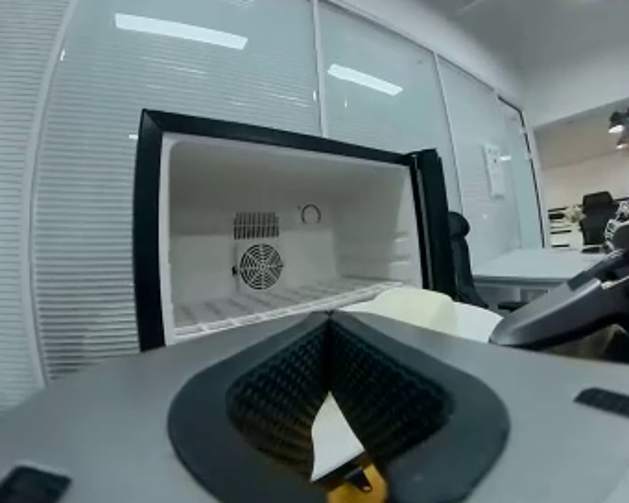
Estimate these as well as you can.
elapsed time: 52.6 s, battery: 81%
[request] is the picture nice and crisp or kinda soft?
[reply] it's a bit soft and low-res, though the main things are still easy to make out.
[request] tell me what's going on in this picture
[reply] a small, empty fridge stands open in front of glass office partitions, with a gripper's dark textured fingers at the bottom and a desk and chairs off to the right.
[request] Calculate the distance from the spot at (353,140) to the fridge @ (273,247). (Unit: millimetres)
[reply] 864 millimeters
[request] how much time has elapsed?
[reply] 52.6 seconds have elapsed.
